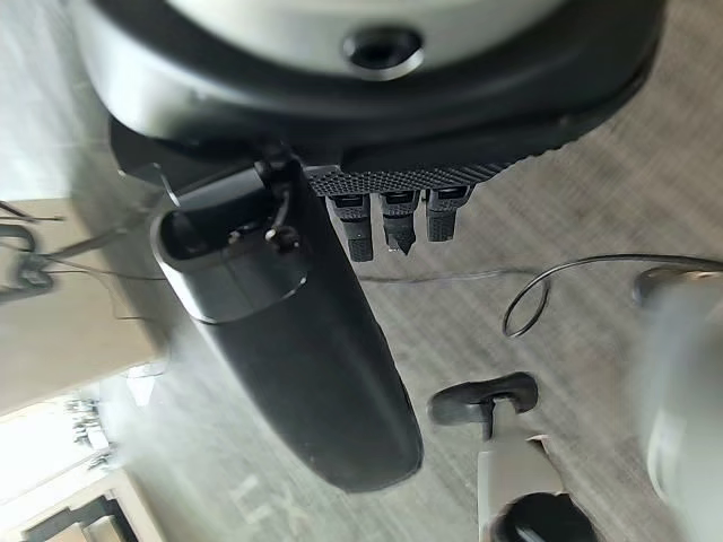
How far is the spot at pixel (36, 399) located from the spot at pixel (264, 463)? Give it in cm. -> 84.0 cm.
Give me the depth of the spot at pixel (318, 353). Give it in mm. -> 98 mm.
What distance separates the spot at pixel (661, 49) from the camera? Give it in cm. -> 44.3 cm.
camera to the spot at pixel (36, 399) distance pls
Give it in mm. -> 1203 mm.
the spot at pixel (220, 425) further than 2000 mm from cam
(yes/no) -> No.
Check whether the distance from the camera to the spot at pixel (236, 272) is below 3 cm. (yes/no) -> No.
